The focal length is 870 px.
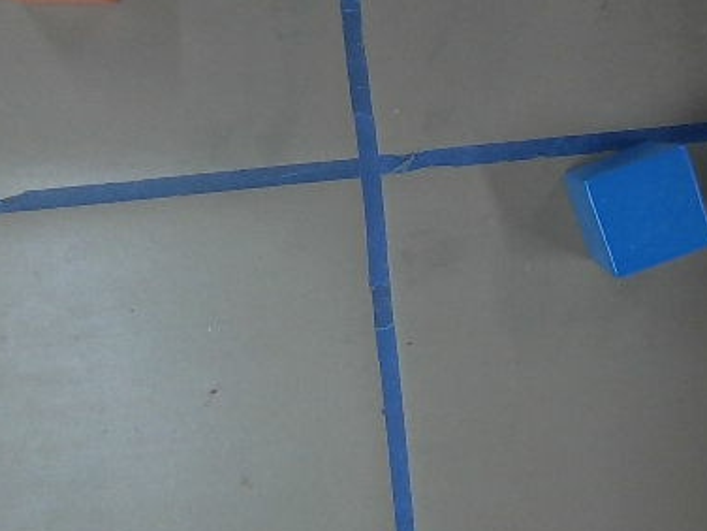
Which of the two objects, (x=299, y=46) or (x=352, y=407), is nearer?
(x=299, y=46)

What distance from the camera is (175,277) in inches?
17.92

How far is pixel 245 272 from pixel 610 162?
0.623 feet

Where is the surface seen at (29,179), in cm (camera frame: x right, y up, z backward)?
(-16.2, 4.3, -44.9)

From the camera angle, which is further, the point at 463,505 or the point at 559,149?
the point at 463,505

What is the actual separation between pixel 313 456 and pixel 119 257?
14.5 centimetres

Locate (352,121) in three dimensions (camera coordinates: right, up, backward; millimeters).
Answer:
(0, 72, -438)

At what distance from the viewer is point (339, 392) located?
46.3 centimetres

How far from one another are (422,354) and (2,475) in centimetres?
23.2

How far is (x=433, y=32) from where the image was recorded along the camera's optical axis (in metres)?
0.429

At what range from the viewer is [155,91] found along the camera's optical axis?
0.439 metres

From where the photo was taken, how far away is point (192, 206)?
448 millimetres

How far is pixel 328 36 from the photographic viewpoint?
0.431 m

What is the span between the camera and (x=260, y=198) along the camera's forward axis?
44.6cm

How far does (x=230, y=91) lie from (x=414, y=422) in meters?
0.196

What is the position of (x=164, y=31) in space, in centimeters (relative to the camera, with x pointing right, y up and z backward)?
(-9.2, 11.5, -43.4)

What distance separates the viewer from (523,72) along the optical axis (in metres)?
0.430

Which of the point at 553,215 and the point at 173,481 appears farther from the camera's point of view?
the point at 173,481

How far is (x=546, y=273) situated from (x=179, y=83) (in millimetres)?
208

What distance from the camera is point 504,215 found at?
0.443 metres

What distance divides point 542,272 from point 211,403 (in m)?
0.186
